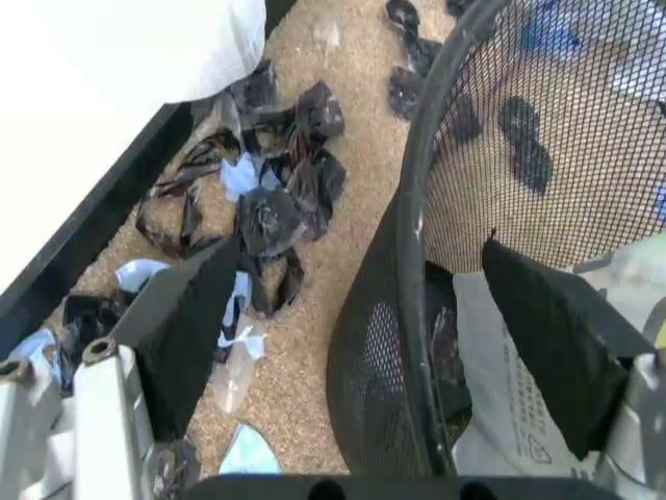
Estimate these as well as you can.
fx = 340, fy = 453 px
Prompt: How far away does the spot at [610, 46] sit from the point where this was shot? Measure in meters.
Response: 0.500 m

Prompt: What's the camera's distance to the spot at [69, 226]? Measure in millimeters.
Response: 282 mm

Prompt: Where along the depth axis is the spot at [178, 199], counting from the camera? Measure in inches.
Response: 13.7 in

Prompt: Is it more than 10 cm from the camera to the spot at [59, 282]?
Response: Yes

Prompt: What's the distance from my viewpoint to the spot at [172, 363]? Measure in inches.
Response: 3.4 in

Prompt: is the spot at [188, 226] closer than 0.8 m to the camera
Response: Yes

